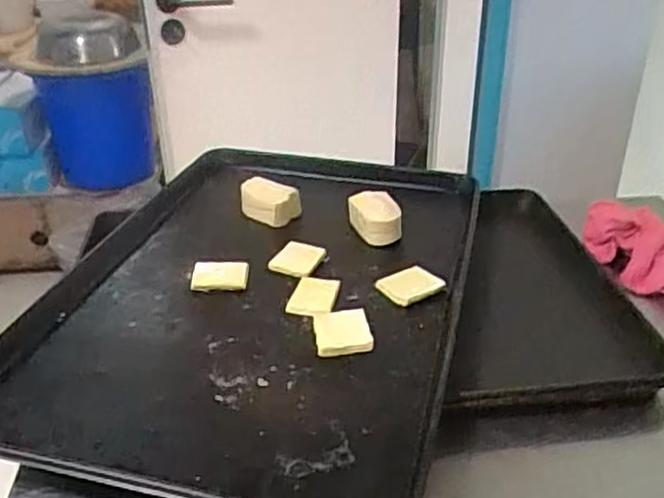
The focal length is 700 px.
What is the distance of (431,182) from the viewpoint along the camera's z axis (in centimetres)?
93.0

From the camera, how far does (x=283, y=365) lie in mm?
647

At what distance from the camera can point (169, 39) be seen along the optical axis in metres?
1.60

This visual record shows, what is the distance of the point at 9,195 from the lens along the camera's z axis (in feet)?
7.80

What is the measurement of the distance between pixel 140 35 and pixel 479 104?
118.3 cm

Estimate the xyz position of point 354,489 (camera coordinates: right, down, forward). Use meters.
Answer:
(0.017, 0.180, 0.523)

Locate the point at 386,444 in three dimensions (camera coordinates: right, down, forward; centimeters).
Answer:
(4.3, 15.6, 55.7)

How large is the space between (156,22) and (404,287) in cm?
109.7

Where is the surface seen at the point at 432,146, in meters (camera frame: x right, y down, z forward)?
(0.312, -0.320, 2.181)

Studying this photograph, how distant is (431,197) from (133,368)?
0.46m

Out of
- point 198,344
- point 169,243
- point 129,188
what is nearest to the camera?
point 198,344

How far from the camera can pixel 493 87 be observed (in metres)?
2.08

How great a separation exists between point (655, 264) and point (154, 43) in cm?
132.4

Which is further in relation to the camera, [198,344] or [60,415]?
[198,344]

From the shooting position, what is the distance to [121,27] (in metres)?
2.55

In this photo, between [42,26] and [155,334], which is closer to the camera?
[155,334]

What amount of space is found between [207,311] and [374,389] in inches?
8.31

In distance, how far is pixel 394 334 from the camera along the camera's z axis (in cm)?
68.8

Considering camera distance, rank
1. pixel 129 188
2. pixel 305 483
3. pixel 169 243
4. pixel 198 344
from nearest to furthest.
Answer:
pixel 305 483 → pixel 198 344 → pixel 169 243 → pixel 129 188

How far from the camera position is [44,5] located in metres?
2.57

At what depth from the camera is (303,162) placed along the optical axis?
994mm

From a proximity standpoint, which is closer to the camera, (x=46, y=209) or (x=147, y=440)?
(x=147, y=440)

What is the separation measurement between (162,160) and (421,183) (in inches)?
59.49
